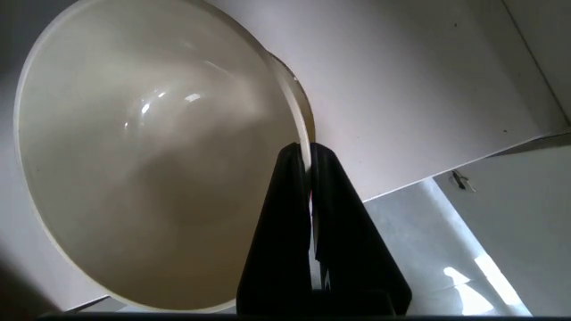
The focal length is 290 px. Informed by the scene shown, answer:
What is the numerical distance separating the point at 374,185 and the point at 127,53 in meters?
0.177

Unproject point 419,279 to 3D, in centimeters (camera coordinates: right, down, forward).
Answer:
(26.4, 23.5, 56.7)

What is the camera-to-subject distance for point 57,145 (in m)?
0.154

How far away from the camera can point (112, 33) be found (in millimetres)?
142

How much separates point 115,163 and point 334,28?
0.600ft

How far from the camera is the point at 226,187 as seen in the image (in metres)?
0.184

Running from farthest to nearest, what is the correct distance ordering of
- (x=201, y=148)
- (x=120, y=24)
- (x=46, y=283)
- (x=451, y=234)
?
(x=451, y=234) → (x=46, y=283) → (x=201, y=148) → (x=120, y=24)

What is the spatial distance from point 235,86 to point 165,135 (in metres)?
0.056

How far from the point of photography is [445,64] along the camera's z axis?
0.681 feet

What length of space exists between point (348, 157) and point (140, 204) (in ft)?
0.474

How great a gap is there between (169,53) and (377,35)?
0.152 meters

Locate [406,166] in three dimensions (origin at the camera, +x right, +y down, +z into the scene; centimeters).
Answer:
(8.7, 0.5, 20.8)

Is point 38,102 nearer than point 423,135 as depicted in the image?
Yes

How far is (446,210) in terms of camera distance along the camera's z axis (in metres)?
0.565

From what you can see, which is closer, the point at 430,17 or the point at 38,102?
the point at 38,102

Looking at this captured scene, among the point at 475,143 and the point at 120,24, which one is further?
the point at 475,143

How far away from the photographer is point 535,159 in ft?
0.661

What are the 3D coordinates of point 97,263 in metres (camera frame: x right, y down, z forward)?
(-0.099, 0.055, 0.153)

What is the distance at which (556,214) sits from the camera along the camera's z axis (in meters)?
0.218

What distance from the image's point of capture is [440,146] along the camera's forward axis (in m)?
0.203

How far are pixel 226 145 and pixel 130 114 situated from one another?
60mm

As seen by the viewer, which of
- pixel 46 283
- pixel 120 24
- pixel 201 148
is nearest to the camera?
pixel 120 24

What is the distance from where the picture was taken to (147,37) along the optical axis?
0.148 m
